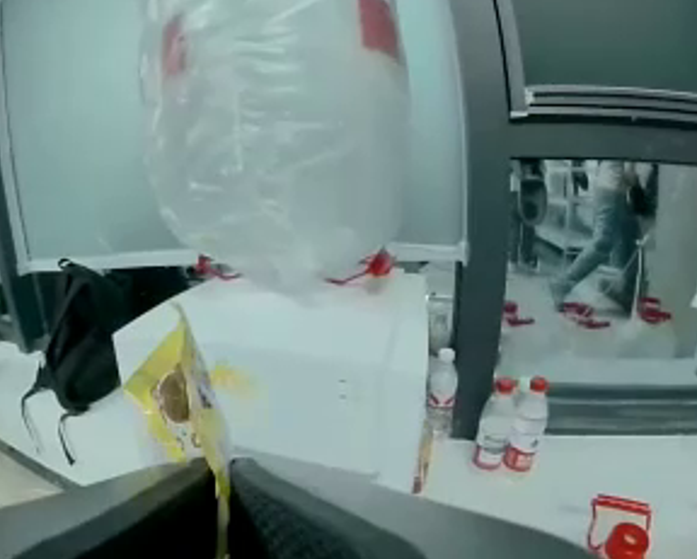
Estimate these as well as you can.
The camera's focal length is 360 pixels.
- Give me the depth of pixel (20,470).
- 99.0 cm
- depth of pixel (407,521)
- 7.2 cm
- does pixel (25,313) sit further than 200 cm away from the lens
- No
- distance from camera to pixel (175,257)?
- 106.0 cm
